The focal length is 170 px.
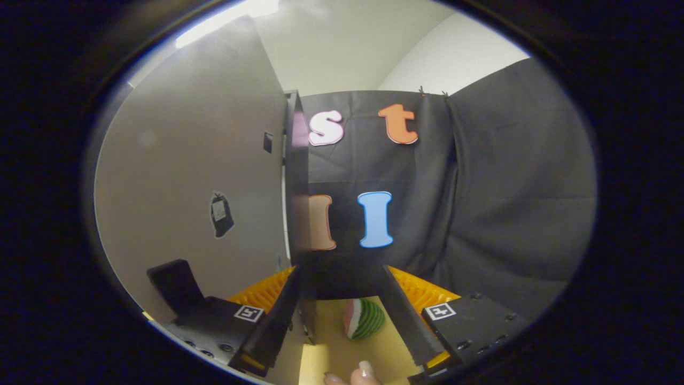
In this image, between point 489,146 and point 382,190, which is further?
point 382,190

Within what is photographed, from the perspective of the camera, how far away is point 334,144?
800mm

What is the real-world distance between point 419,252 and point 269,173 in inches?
30.29

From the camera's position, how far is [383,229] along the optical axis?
2.561ft

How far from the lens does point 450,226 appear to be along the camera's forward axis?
70.8 centimetres

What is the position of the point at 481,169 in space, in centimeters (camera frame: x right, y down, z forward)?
(52.8, -13.3, 52.3)

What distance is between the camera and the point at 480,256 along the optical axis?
19.56 inches

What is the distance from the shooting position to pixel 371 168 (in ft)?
2.55

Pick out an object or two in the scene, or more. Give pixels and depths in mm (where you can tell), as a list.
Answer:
- dark tag-shaped sticker (220, 215)
- small dark rectangular fitting (267, 142)
- shoe cabinet door (197, 176)
- orange ribbed mat (422, 294)
- small rounded toy watermelon slice (364, 319): 479 mm

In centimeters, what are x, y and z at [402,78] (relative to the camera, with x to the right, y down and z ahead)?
(48.1, -118.8, 109.9)

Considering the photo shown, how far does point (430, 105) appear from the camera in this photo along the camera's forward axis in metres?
0.68

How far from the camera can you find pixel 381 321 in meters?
0.49

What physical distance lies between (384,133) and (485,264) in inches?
31.19

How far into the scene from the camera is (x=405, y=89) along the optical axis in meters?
1.07

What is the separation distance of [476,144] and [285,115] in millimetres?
700

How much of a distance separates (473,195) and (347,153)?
600mm

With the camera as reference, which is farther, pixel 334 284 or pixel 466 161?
pixel 334 284

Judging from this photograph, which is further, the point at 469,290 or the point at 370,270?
the point at 370,270
